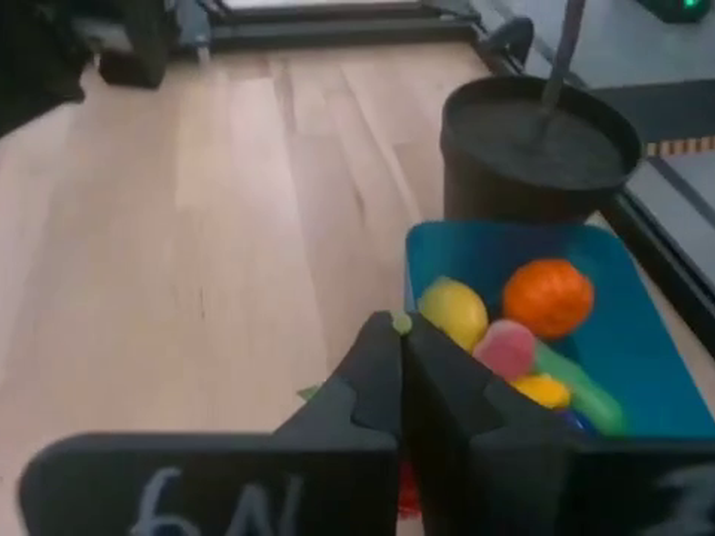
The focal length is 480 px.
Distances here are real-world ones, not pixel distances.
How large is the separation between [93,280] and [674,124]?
8.315ft

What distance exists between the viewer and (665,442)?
0.036 m

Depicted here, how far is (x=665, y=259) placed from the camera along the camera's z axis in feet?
1.145

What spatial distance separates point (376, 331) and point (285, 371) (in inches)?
8.21

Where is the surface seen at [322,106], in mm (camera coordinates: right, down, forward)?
(-35, -161, 480)

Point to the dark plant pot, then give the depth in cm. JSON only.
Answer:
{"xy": [539, 149], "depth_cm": 30.6}

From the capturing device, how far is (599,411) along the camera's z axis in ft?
0.827

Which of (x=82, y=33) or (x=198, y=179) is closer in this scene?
(x=82, y=33)

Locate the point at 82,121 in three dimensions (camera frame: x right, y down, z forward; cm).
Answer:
(-25.7, -13.7, 44.2)

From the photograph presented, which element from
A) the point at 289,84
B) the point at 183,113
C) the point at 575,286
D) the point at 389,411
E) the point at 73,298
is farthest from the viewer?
the point at 289,84

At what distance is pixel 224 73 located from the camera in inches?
20.22

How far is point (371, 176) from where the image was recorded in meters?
0.413

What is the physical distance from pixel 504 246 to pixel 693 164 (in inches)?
90.97

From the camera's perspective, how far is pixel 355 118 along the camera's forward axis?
0.470 metres

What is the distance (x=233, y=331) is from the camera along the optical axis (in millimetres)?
305

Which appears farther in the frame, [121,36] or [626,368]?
[626,368]

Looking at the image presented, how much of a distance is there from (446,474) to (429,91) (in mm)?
495

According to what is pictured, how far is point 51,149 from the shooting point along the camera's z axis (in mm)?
413
